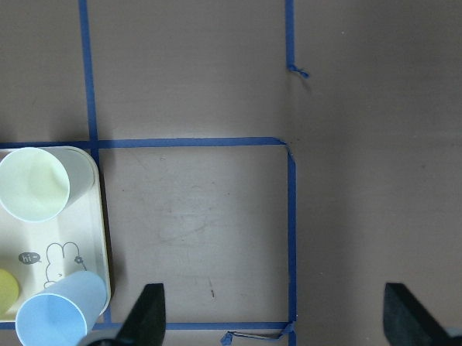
tcp to the yellow cup located at (9, 287) along the approach axis, how far
Report lengths in millimetres.
270

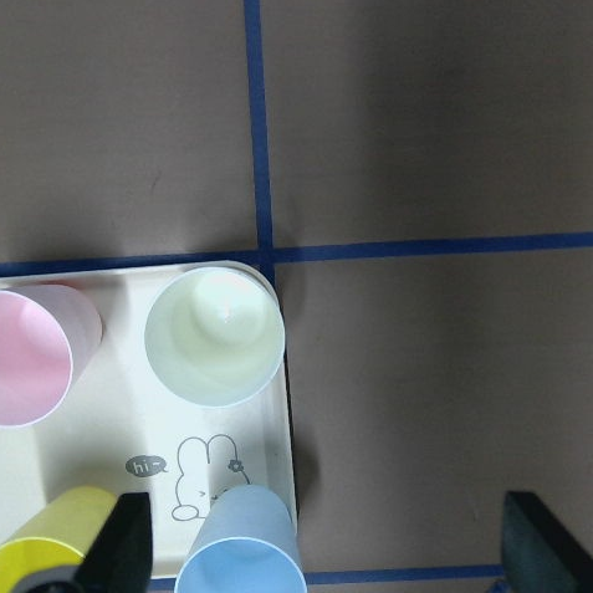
tcp to the yellow cup located at (56, 537) along the approach axis, how far
Report lengths in millimetres.
161

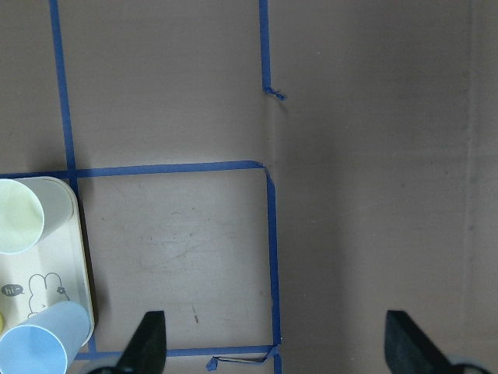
tcp to the light blue cup located at (43, 344) along the approach axis, how far
Report lengths in millimetres.
262

